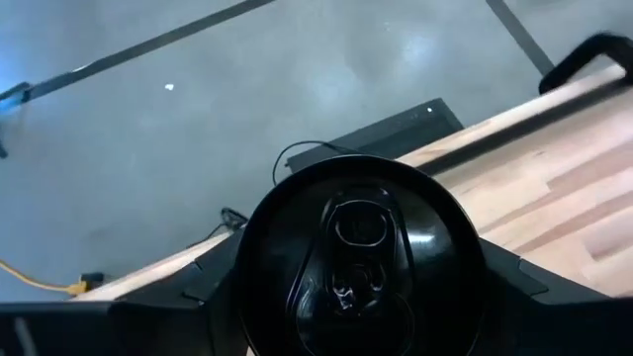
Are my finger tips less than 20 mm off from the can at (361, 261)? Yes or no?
No.
